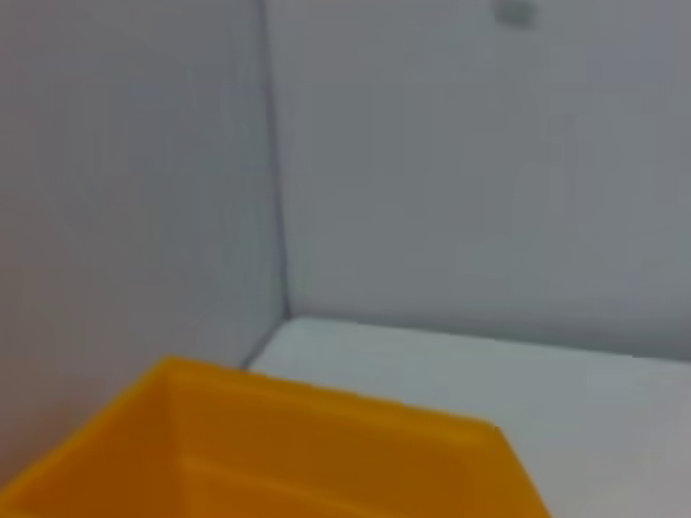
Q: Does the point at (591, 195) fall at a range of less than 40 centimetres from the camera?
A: no
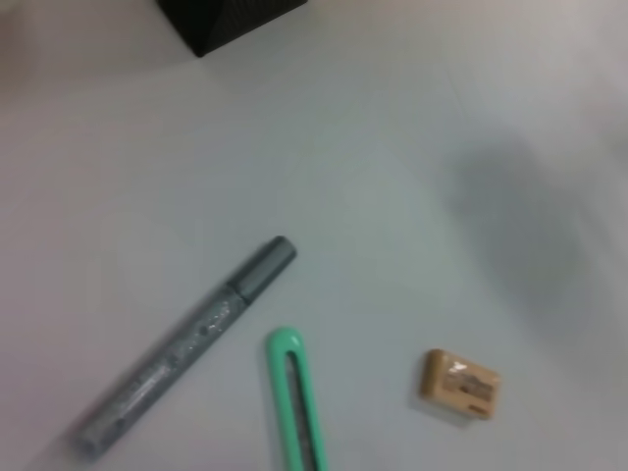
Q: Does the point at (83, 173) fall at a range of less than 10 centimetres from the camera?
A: no
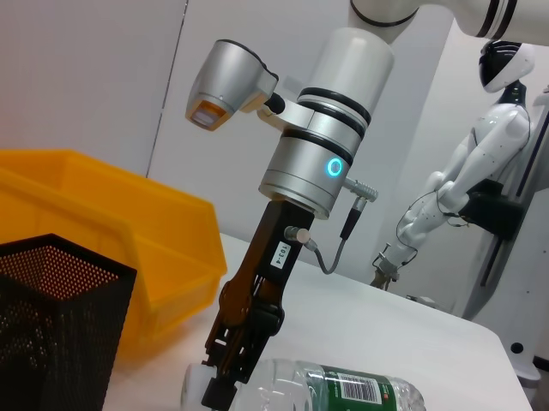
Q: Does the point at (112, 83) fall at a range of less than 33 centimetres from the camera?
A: no
